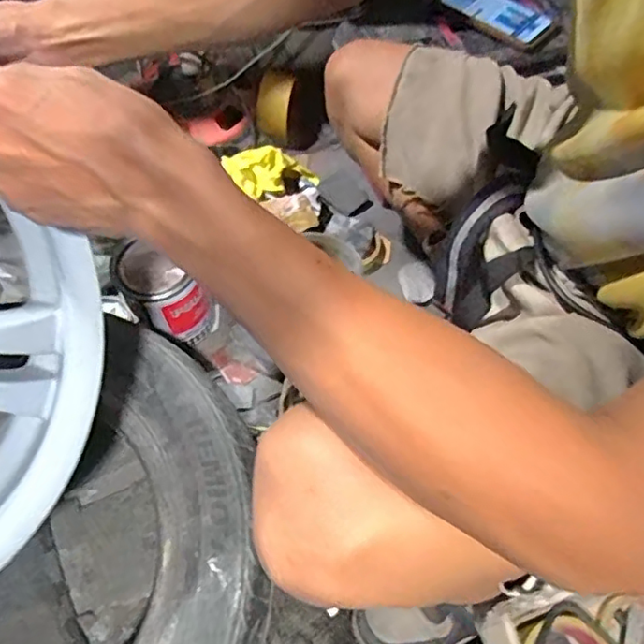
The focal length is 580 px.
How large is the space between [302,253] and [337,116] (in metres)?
0.495

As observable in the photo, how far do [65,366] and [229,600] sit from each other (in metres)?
0.232

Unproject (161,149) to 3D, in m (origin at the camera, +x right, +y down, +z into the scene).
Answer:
(-0.076, -0.082, 0.280)

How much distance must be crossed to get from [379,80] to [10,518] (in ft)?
1.866

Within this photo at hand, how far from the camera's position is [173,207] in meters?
0.273

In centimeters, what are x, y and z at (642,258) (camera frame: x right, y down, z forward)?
(16.1, -3.2, 29.6)

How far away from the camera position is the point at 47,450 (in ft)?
1.350

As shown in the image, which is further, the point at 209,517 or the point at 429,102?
the point at 429,102

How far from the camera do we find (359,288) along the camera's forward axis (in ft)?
0.845

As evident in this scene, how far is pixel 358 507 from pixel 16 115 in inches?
9.49

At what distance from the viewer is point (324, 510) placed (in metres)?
0.260

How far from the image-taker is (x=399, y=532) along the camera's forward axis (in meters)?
0.261

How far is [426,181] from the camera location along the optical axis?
62.0 centimetres

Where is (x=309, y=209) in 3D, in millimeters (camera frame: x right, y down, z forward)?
(-18, -163, 854)

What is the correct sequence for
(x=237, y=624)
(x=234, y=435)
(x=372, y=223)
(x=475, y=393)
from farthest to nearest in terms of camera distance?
(x=372, y=223), (x=234, y=435), (x=237, y=624), (x=475, y=393)

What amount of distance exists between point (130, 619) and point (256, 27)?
23.08 inches

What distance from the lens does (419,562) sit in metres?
0.270

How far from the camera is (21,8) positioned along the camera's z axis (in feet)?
1.625

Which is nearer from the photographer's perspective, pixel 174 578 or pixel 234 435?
pixel 174 578

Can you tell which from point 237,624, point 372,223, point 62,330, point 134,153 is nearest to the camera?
point 134,153

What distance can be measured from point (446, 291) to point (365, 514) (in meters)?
0.359

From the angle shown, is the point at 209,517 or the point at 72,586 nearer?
the point at 209,517

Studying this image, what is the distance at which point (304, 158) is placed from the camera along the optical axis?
0.943 meters
